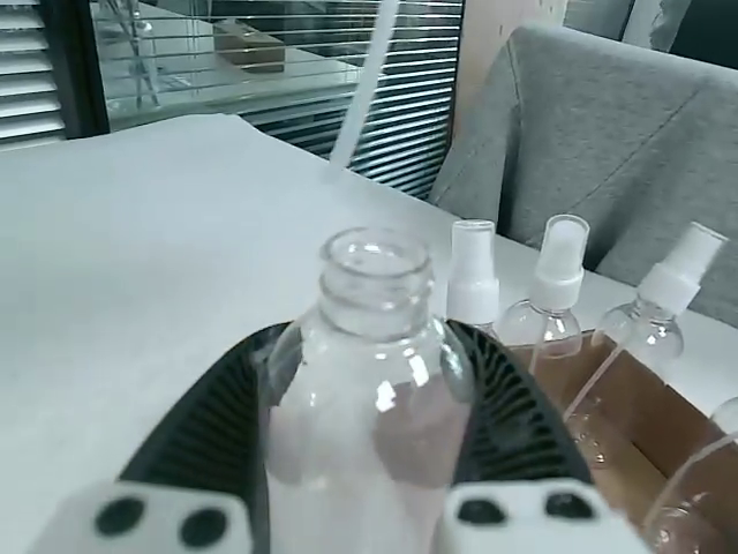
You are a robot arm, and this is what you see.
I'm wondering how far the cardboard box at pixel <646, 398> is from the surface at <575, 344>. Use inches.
They're about 2.5in apart.

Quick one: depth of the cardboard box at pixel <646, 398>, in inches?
Depth: 11.1in.

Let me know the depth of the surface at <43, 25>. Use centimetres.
Its depth is about 60.2cm.

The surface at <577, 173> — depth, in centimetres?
The depth is 47.6cm.

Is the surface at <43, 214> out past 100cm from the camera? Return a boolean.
False

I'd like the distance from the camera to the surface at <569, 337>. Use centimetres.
About 25.0cm.

